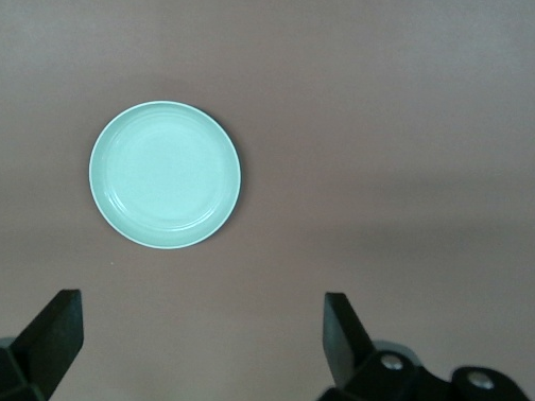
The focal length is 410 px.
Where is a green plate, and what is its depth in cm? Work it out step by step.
Pixel: (164, 161)
Edge pixels: (111, 121), (218, 228)
Size in the image = sqrt((218 - 111)^2 + (228 - 121)^2) = 151 px
Actual size ≈ 19.8 cm
Depth = focal length * actual size / size in the image = 410 * 19.8 / 151 = 53.8 cm
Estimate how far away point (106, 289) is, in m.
0.59
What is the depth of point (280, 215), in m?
0.57
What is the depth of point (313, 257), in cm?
57.8
